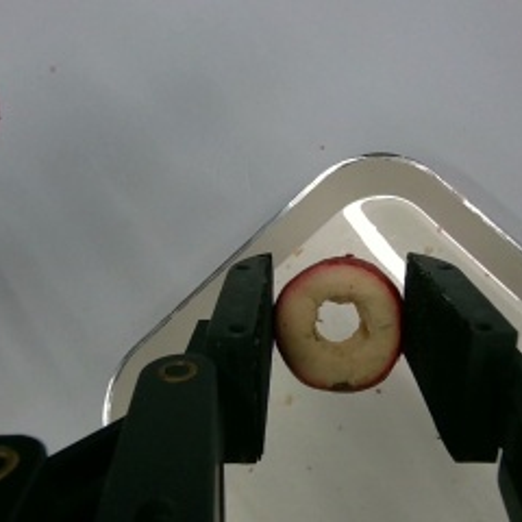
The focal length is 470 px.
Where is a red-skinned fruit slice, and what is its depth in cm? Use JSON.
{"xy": [346, 364], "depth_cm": 8.3}
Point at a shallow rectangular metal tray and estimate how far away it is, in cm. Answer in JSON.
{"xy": [355, 464], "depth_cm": 15.9}
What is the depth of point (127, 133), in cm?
22.5
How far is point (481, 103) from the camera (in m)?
0.185
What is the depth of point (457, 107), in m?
0.187
